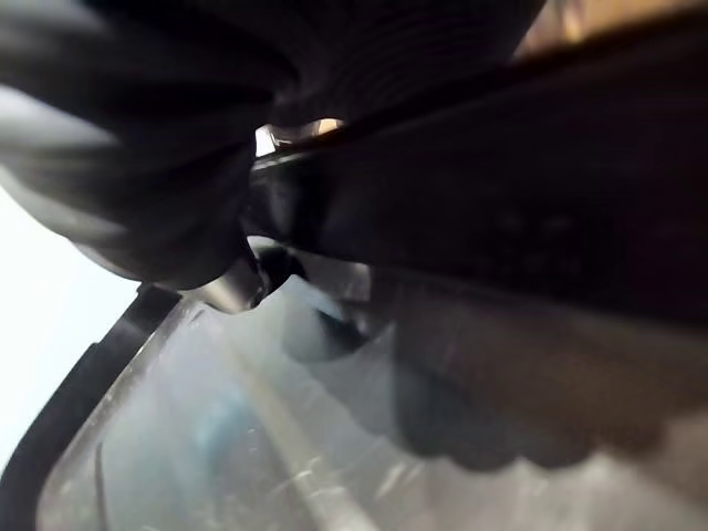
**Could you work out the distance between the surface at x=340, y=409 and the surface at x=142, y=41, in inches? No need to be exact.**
Around 3 inches.

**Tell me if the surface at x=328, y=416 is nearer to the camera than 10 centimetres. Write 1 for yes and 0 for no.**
1

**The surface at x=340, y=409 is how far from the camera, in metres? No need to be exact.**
Roughly 0.08 metres from the viewpoint.

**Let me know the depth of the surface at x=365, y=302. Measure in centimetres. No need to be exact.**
Its depth is about 9 centimetres.

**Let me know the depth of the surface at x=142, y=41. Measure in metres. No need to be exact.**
0.04 metres.

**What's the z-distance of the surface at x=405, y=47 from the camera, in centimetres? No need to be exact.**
The surface at x=405, y=47 sits about 6 centimetres away.

